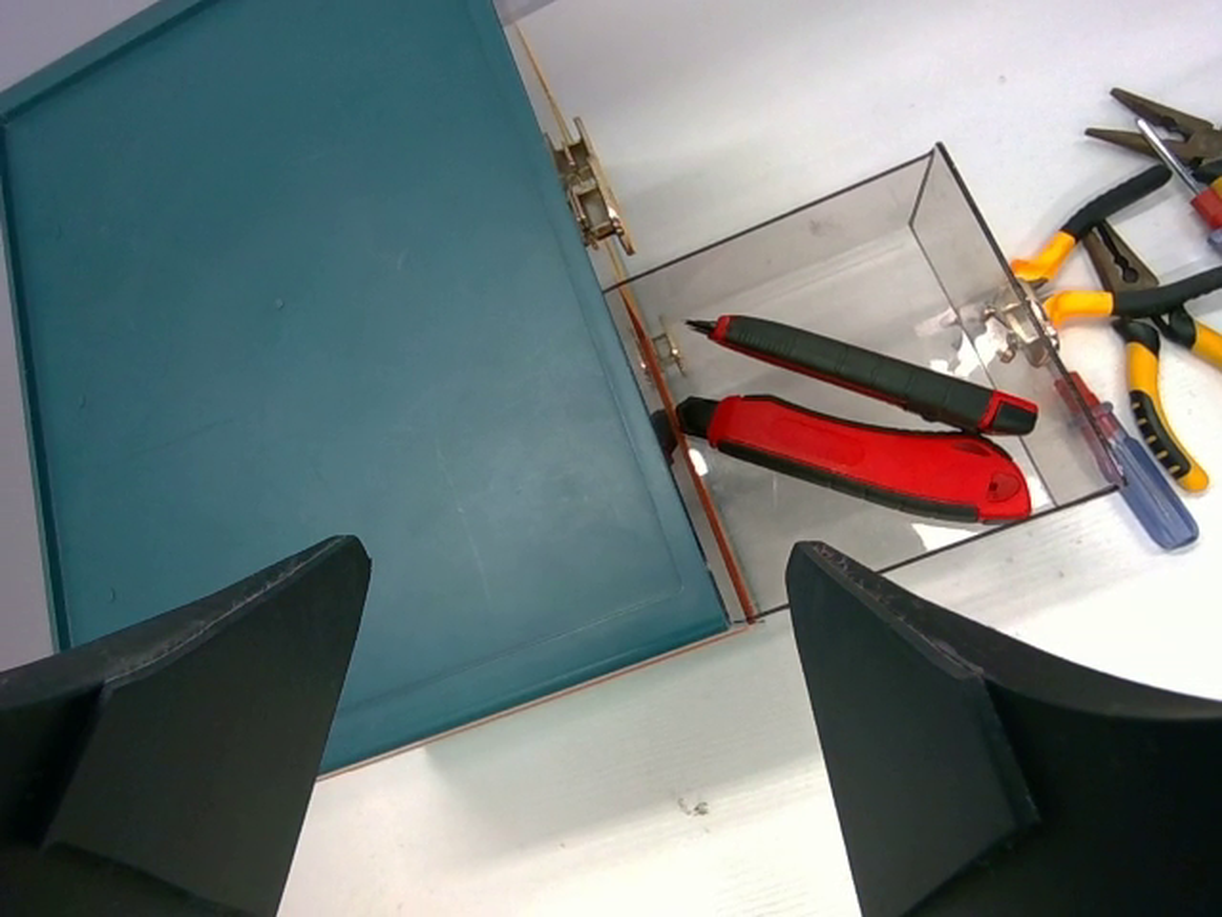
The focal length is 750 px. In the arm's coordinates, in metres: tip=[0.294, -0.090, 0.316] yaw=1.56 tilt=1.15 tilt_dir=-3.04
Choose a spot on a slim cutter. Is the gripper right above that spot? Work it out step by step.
Slim cutter: pixel (860, 373)
Going straight down, the gripper lands at: (644, 588)
Gap right in the picture ≈ 0.076 m
Gap up in the picture ≈ 0.101 m
Picture right, in the arm's axes = (cos(yaw), sin(yaw)) = (cos(1.56), sin(1.56)) = (0.011, 1.000)
Picture up, in the arm's axes = (-sin(yaw), cos(yaw)) = (-1.000, 0.011)
Move = gap right × picture right + gap up × picture up = 0.076 × (0.011, 1.000) + 0.101 × (-1.000, 0.011) = (-0.100, 0.077) m
Goal = tip + move = (0.294, -0.090) + (-0.100, 0.077) = (0.194, -0.013) m
Length of the move = √((-0.100)² + 0.077²) = 0.126 m
Lined up (within 0.02 m)? 0.126 ≥ 0.02, so no
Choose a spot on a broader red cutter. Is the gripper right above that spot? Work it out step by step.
Broader red cutter: pixel (860, 449)
Going straight down, the gripper lands at: (644, 588)
Gap right in the picture ≈ 0.075 m
Gap up in the picture ≈ 0.071 m
Picture right, in the arm's axes = (cos(yaw), sin(yaw)) = (cos(1.56), sin(1.56)) = (0.011, 1.000)
Picture up, in the arm's axes = (-sin(yaw), cos(yaw)) = (-1.000, 0.011)
Move = gap right × picture right + gap up × picture up = 0.075 × (0.011, 1.000) + 0.071 × (-1.000, 0.011) = (-0.070, 0.076) m
Goal = tip + move = (0.294, -0.090) + (-0.070, 0.076) = (0.224, -0.014) m
Length of the move = √((-0.070)² + 0.076²) = 0.103 m
Lined up (within 0.02 m)? 0.103 ≥ 0.02, so no
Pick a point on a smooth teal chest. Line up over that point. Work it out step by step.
Smooth teal chest: pixel (289, 325)
Going straight down, the gripper lands at: (644, 588)
Gap right in the picture ≈ -0.132 m
Gap up in the picture ≈ 0.098 m
Picture right, in the arm's axes = (cos(yaw), sin(yaw)) = (cos(1.56), sin(1.56)) = (0.011, 1.000)
Picture up, in the arm's axes = (-sin(yaw), cos(yaw)) = (-1.000, 0.011)
Move = gap right × picture right + gap up × picture up = -0.132 × (0.011, 1.000) + 0.098 × (-1.000, 0.011) = (-0.099, -0.131) m
Goal = tip + move = (0.294, -0.090) + (-0.099, -0.131) = (0.195, -0.221) m
Length of the move = √((-0.099)² + (-0.131)²) = 0.164 m
Lined up to begin with (within 0.02 m)? 0.164 ≥ 0.02, so no
